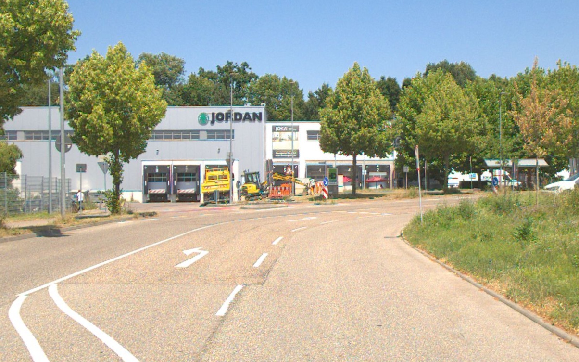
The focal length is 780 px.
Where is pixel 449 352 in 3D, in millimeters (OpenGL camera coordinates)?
(1513, -1537, -7248)

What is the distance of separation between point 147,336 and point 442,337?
9.99 ft

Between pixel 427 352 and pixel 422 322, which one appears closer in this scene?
pixel 427 352

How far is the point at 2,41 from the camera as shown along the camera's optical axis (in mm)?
19674

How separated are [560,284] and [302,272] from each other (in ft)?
17.0

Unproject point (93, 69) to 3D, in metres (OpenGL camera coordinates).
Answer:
(-8.93, 4.87, -35.95)

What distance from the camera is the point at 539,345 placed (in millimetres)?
7680

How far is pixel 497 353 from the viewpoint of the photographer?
23.5 feet

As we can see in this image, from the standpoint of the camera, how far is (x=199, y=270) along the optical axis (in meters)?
14.2

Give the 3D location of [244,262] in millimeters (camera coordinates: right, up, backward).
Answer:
(-932, -1588, -15978)

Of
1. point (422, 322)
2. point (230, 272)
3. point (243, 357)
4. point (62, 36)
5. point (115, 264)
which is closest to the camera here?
point (243, 357)

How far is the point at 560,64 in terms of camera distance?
56.4 m

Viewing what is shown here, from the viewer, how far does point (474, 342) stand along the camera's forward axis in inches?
304

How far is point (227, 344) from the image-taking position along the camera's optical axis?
7.65 meters

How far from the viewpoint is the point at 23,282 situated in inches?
489

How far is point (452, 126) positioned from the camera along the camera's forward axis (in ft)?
201

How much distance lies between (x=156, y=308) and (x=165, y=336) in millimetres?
1906

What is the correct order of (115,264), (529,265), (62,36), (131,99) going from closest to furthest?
(529,265) → (115,264) → (62,36) → (131,99)

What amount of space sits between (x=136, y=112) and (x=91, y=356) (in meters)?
28.8

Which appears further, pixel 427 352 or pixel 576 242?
pixel 576 242

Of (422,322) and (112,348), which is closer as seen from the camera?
(112,348)

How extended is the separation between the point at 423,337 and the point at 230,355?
2.09 meters

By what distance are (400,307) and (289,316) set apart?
162 cm
